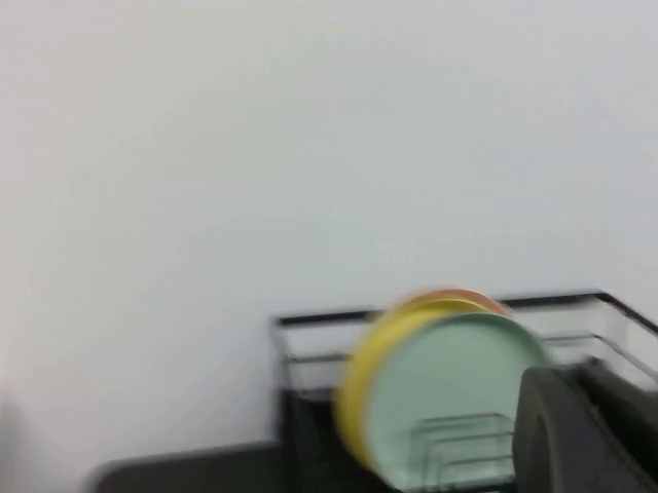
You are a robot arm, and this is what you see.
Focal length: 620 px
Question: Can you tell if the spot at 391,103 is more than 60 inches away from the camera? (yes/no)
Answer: No

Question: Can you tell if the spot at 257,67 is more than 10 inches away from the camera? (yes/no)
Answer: Yes

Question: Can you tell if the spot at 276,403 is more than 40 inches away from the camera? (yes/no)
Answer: No

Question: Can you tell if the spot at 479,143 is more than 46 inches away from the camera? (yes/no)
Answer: No

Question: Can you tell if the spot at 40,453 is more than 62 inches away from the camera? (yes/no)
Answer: No

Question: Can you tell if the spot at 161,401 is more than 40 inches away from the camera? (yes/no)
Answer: No

